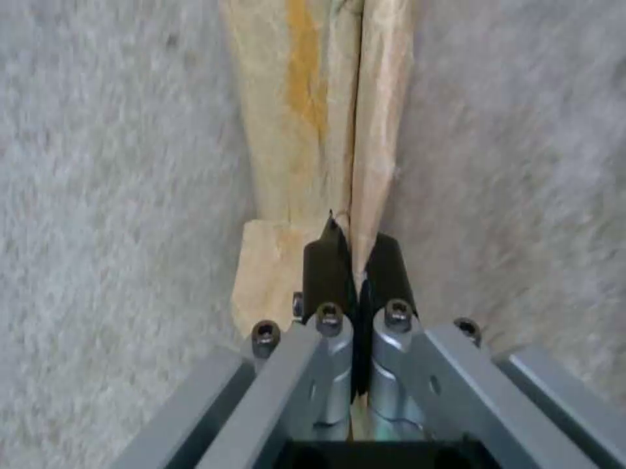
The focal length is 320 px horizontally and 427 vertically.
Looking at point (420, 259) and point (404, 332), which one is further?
point (420, 259)

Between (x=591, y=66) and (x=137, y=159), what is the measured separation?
0.217 meters

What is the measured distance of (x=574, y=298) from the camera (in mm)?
139

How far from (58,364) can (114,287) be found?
0.145ft

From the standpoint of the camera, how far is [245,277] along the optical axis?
0.148 meters

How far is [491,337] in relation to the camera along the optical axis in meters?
0.142

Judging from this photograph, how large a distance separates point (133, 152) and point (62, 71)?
0.054 meters

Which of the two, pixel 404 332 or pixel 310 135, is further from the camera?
pixel 310 135

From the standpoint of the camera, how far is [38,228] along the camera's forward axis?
17.0cm

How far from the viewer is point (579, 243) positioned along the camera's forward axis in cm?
14.0

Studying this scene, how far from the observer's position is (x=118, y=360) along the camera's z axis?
16.3cm

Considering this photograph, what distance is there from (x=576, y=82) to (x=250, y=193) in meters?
0.153

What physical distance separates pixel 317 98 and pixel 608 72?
128 mm

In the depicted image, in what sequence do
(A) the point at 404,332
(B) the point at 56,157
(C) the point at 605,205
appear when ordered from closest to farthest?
(A) the point at 404,332 → (C) the point at 605,205 → (B) the point at 56,157

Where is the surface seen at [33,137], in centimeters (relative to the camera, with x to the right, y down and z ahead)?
(-15.2, -3.9, 17.1)

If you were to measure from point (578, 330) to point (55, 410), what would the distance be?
0.839 feet

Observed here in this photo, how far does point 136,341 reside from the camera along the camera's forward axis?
16.2 cm

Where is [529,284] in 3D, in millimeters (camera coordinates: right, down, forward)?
(96, 17, 141)

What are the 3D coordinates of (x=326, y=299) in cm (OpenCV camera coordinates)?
(0.4, 1.6, 10.4)

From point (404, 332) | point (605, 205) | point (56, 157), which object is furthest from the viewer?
point (56, 157)

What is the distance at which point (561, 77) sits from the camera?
0.468ft

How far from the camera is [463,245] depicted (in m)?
0.145

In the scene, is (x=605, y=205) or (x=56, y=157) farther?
(x=56, y=157)
